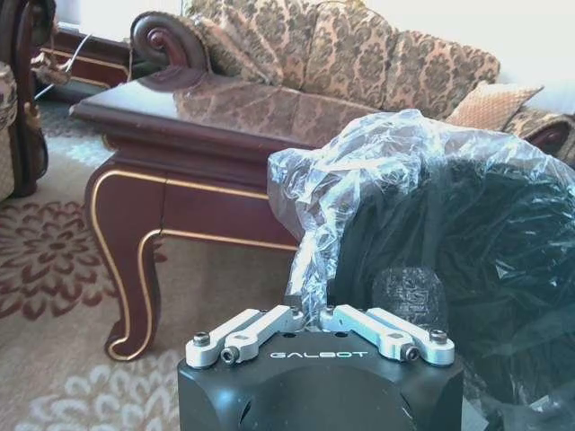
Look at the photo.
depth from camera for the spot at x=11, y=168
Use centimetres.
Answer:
Approximately 100.7 centimetres
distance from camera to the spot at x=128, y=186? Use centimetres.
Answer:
Approximately 52.9 centimetres
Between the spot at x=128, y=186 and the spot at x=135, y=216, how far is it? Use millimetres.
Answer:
Approximately 51 millimetres
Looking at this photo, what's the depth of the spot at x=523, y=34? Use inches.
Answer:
Approximately 95.1 inches
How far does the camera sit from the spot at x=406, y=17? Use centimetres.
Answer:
Approximately 228.0 centimetres
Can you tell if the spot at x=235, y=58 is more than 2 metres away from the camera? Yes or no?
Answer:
No
